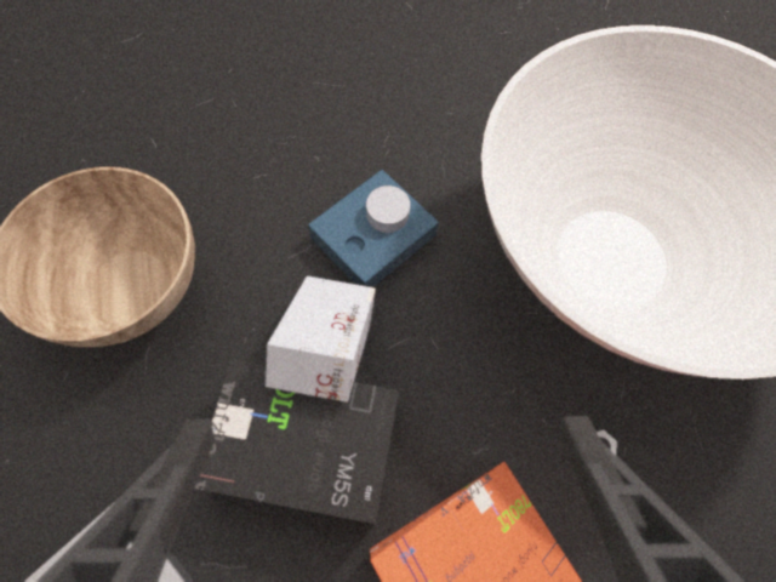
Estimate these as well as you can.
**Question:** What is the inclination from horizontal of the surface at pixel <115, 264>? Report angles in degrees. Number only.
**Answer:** 0

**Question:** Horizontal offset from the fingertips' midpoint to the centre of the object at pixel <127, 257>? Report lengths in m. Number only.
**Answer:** 0.19

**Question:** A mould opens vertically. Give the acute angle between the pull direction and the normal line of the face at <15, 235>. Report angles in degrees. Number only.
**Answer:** 82

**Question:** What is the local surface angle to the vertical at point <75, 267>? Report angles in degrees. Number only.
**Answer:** 44

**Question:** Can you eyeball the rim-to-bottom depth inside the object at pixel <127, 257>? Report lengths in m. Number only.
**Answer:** 0.05

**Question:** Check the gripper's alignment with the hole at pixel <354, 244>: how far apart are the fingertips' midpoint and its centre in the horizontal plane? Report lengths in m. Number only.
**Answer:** 0.14

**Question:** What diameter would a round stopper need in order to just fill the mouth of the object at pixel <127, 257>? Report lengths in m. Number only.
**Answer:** 0.10

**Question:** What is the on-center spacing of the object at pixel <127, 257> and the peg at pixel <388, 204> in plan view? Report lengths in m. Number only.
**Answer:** 0.17

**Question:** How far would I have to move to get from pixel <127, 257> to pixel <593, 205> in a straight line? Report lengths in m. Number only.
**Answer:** 0.31

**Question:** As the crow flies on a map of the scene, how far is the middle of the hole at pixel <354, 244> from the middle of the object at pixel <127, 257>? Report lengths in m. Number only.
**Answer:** 0.14

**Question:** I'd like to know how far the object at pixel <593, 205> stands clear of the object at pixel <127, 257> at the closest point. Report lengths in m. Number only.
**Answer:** 0.16

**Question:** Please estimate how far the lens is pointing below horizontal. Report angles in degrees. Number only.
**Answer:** 67

